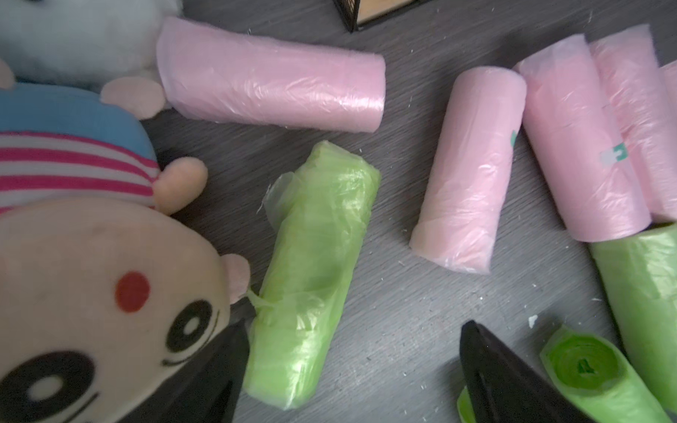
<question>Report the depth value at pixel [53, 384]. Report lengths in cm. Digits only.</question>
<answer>9.2</answer>
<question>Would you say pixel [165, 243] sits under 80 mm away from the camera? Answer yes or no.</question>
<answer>No.</answer>
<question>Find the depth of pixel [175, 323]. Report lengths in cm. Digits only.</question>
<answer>12.1</answer>
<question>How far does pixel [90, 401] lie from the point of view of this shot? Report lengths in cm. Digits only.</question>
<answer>10.0</answer>
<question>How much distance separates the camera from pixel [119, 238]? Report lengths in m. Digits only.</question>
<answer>0.113</answer>
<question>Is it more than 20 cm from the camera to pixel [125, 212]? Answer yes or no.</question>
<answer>No.</answer>
